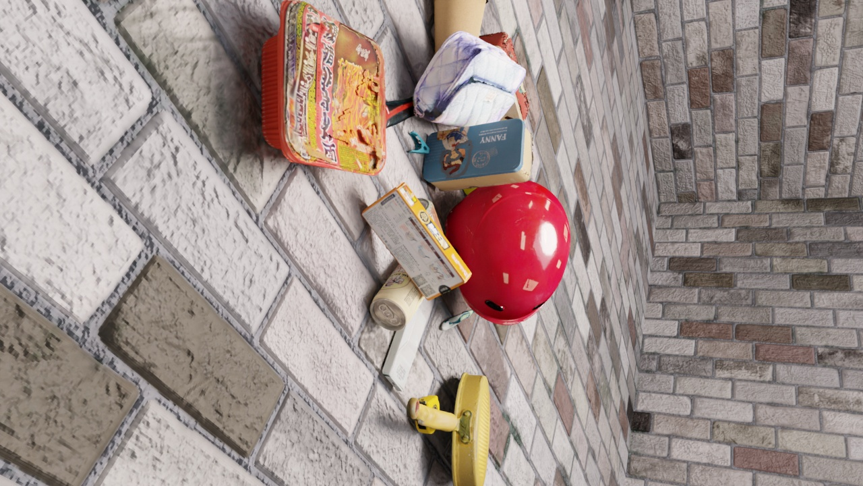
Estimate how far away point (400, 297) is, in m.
0.842
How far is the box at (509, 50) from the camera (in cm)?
110.3
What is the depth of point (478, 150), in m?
0.929
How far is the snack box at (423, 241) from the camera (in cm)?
82.0
